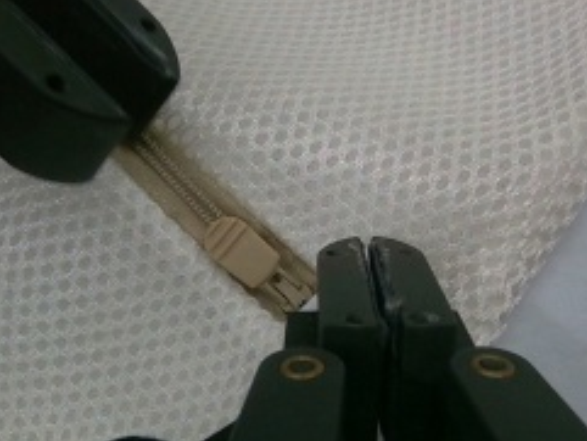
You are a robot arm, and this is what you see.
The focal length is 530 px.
The true length of the tan zipper slider near x=237, y=249, not its pixel size, is 0.024 m.
